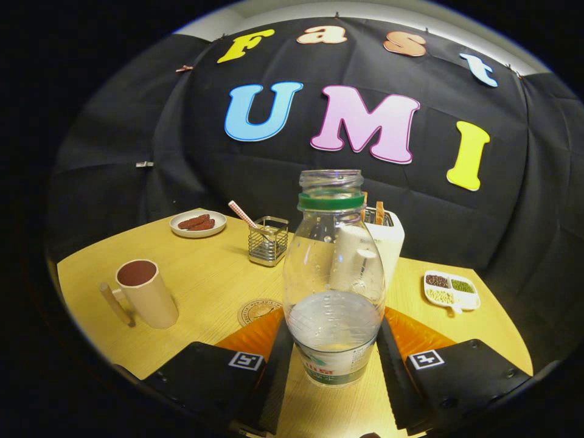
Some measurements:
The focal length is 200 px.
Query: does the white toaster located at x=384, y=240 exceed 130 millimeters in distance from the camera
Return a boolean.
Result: true
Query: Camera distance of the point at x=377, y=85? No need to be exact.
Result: roughly 511 millimeters
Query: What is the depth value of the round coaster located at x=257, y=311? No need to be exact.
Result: roughly 288 millimeters
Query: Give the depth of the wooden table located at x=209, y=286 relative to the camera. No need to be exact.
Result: roughly 364 millimeters
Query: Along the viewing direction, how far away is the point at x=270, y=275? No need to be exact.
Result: roughly 412 millimeters
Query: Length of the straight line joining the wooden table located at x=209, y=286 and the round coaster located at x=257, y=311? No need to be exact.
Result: roughly 136 millimeters
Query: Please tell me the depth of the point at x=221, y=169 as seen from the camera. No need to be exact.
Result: roughly 807 millimeters
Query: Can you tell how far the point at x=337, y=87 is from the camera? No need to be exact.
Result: roughly 560 millimeters
